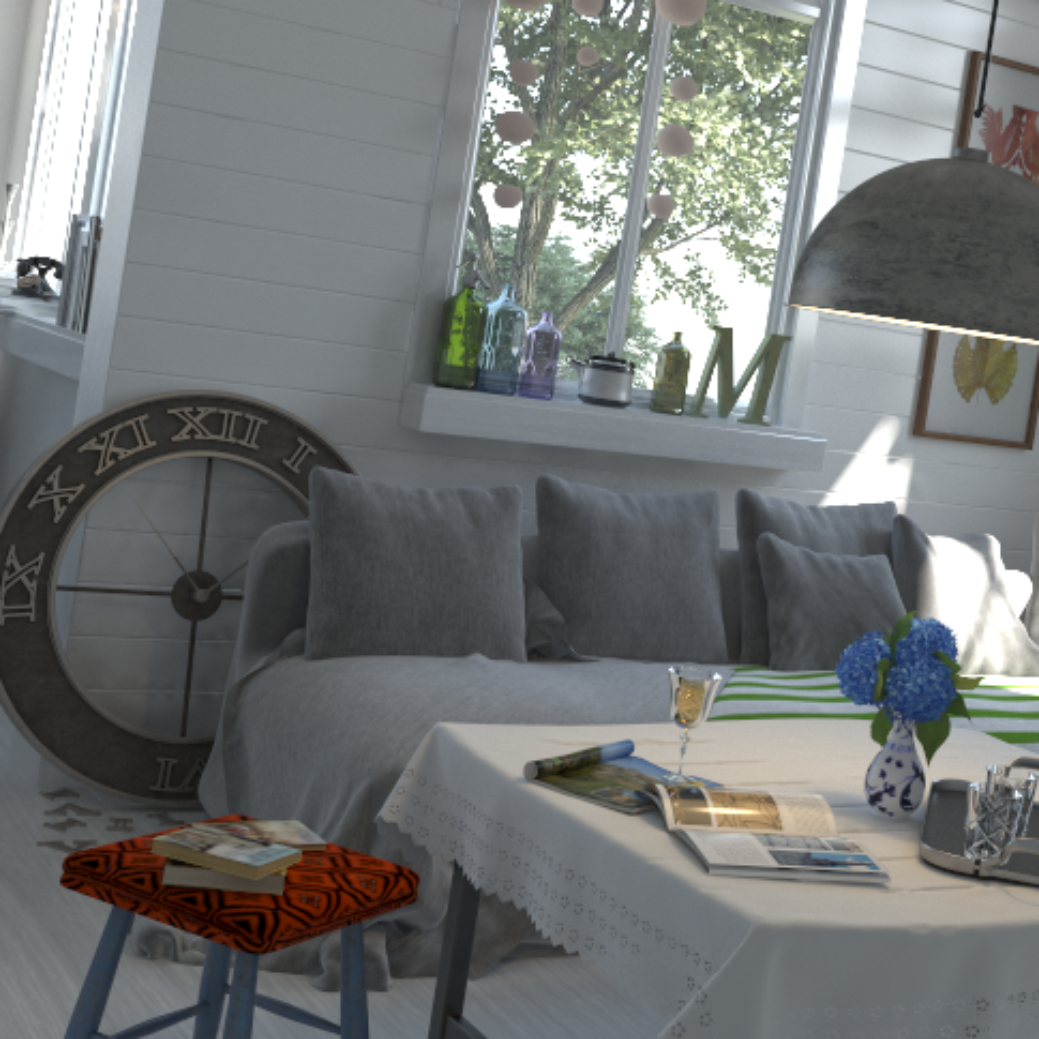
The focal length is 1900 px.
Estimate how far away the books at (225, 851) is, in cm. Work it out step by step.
Edge pixels: (159, 834), (290, 866)
Physical size ≈ 21.2 cm
Size in pixels = √((290 - 159)² + (866 - 834)²) = 135 px
Distance from the camera = focal length × physical size / size in pixels = 1900 × 21.2 / 135 = 298.4 cm
